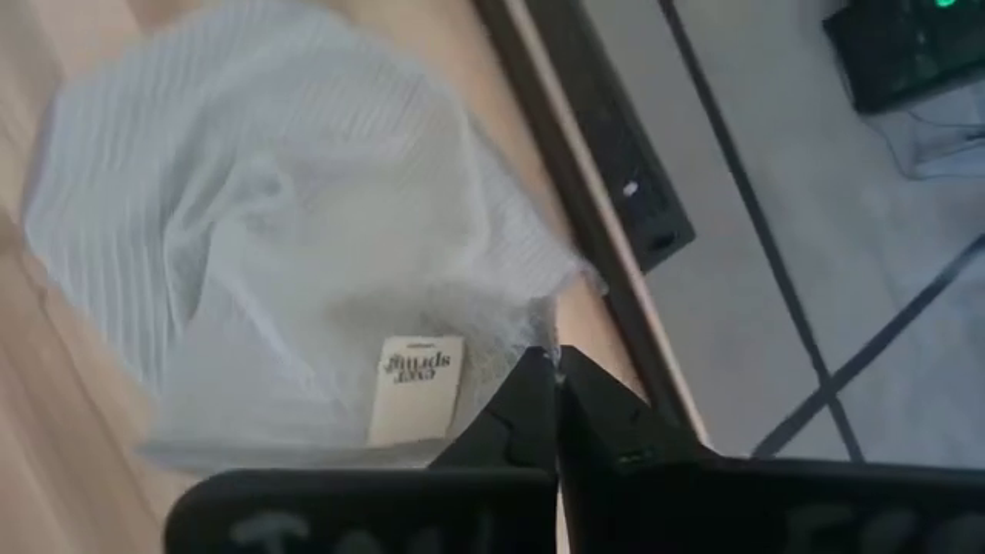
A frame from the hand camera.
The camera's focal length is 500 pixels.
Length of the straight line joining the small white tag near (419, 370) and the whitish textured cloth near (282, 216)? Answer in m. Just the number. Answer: 0.130
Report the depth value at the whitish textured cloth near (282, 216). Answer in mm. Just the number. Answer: 310
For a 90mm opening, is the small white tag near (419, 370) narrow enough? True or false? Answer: True
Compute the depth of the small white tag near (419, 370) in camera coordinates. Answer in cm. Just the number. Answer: 33.1
